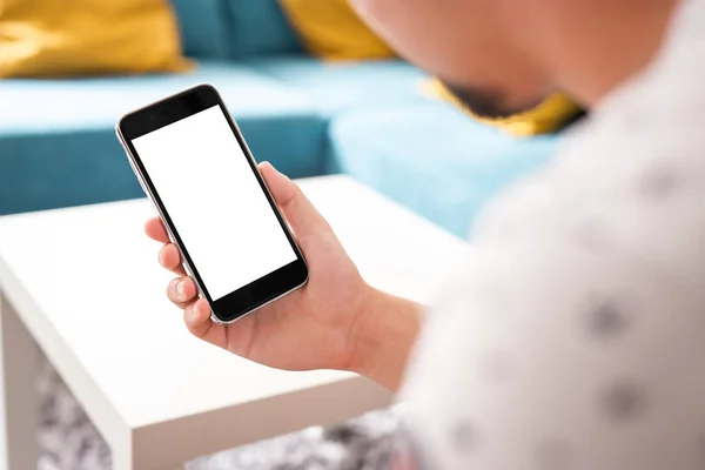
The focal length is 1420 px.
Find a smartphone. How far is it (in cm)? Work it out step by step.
Pixel: (213, 202)
Opposite edges: (159, 101), (267, 303)
Size in the image = sqrt((267 - 159)**2 + (303 - 101)**2) = 229 px
Actual size ~ 13.3 cm
Distance = focal length * actual size / size in the image = 1420 * 13.3 / 229 = 82.5 cm
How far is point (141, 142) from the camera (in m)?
0.819
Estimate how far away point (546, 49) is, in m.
0.525
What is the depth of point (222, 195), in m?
0.827
